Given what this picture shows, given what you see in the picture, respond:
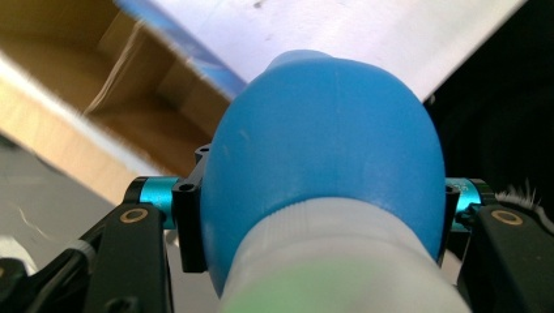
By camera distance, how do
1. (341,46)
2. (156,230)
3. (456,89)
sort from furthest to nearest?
1. (456,89)
2. (341,46)
3. (156,230)

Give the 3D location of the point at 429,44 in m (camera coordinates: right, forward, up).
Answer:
(0.206, 0.382, 0.152)

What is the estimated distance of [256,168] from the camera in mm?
79

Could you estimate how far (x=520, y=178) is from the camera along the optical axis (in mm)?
441

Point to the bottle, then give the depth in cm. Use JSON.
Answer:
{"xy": [323, 176], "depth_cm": 7.5}

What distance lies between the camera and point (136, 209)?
84 millimetres

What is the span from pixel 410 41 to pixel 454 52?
64 millimetres

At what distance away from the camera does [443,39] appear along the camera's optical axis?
0.381 metres

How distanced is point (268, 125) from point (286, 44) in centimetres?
33.1

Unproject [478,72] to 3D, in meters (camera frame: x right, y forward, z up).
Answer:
(0.344, 0.480, 0.144)

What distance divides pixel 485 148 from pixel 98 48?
600 millimetres

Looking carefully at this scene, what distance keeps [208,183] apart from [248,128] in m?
0.022

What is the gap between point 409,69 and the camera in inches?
15.43

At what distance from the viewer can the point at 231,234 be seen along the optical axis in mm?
80

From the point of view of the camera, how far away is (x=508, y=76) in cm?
44.7

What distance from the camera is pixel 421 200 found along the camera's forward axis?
0.264 feet

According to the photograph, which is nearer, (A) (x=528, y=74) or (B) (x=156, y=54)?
(B) (x=156, y=54)

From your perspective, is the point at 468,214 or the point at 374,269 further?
the point at 468,214
